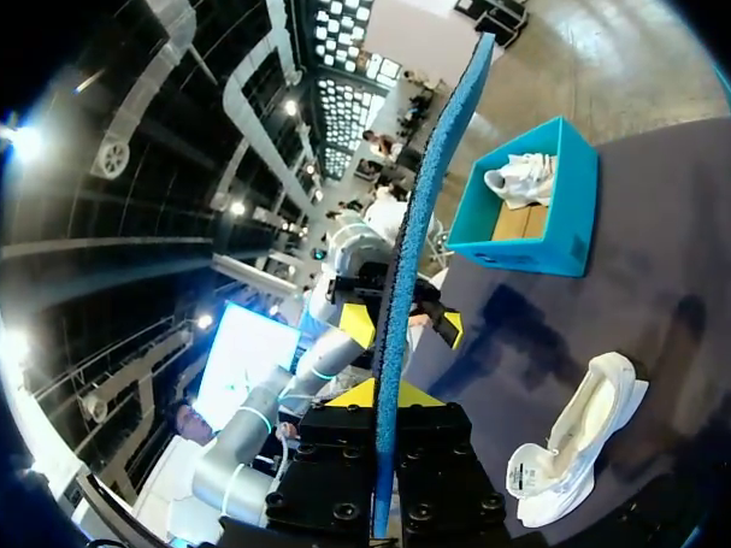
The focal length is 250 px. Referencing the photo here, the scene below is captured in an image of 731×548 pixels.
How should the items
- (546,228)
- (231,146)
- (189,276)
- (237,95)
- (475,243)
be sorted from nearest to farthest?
1. (546,228)
2. (475,243)
3. (237,95)
4. (231,146)
5. (189,276)

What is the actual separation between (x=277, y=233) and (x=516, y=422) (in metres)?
7.644

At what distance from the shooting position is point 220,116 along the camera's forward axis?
3.888 m

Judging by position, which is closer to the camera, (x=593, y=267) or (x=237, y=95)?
(x=593, y=267)

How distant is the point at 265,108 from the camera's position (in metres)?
5.054

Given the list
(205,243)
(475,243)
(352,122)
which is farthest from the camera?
(352,122)

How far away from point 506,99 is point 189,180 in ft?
19.347

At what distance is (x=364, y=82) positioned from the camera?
5543mm

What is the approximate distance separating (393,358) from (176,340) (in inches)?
281.42

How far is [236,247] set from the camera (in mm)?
6889

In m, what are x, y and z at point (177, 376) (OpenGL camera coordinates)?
(-5.087, -2.596, -4.971)

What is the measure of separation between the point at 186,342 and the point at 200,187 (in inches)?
154.29

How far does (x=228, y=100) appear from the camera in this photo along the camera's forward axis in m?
3.705

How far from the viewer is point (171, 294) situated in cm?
472.3

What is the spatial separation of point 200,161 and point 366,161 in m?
4.361

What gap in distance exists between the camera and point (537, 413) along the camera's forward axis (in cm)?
32.3

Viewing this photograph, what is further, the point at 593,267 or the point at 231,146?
the point at 231,146

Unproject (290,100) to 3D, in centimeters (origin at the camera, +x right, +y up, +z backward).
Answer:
(-215.3, 478.1, -559.5)

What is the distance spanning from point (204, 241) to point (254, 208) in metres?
1.857

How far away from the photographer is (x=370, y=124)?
649.6 centimetres

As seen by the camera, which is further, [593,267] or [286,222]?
[286,222]

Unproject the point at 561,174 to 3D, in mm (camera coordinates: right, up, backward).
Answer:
(333, 181, -316)

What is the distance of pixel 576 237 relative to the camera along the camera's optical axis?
32.8 cm
